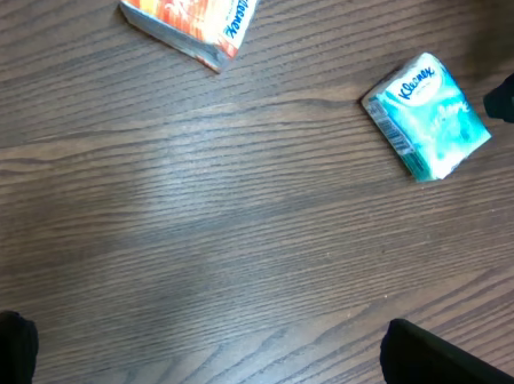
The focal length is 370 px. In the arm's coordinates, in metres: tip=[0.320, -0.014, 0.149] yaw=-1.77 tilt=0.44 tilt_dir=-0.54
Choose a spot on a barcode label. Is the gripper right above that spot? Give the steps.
Barcode label: pixel (393, 133)
Where the gripper would land: (167, 242)
Gap right in the image ≈ 0.154 m
Gap up in the image ≈ 0.077 m
Image right, in the arm's axes = (cos(yaw), sin(yaw)) = (cos(-1.77), sin(-1.77)) = (-0.198, -0.980)
Image up, in the arm's axes = (-sin(yaw), cos(yaw)) = (0.980, -0.198)
Move = gap right × image right + gap up × image up = 0.154 × (-0.198, -0.980) + 0.077 × (0.980, -0.198) = (0.045, -0.166) m
Goal = tip + move = (0.320, -0.014) + (0.045, -0.166) = (0.365, -0.180) m
Distance to move = √(0.045² + (-0.166)²) = 0.172 m
Lined up (within 0.02 m)? 0.172 ≥ 0.02, so no
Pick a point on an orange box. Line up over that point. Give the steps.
Orange box: pixel (199, 24)
Where the gripper would land: (167, 242)
Gap right in the image ≈ 0.016 m
Gap up in the image ≈ 0.133 m
Image right, in the arm's axes = (cos(yaw), sin(yaw)) = (cos(-1.77), sin(-1.77)) = (-0.198, -0.980)
Image up, in the arm's axes = (-sin(yaw), cos(yaw)) = (0.980, -0.198)
Move = gap right × image right + gap up × image up = 0.016 × (-0.198, -0.980) + 0.133 × (0.980, -0.198) = (0.127, -0.042) m
Goal = tip + move = (0.320, -0.014) + (0.127, -0.042) = (0.447, -0.056) m
Distance to move = √(0.127² + (-0.042)²) = 0.134 m
Lined up already (within 0.02 m)? 0.134 ≥ 0.02, so no
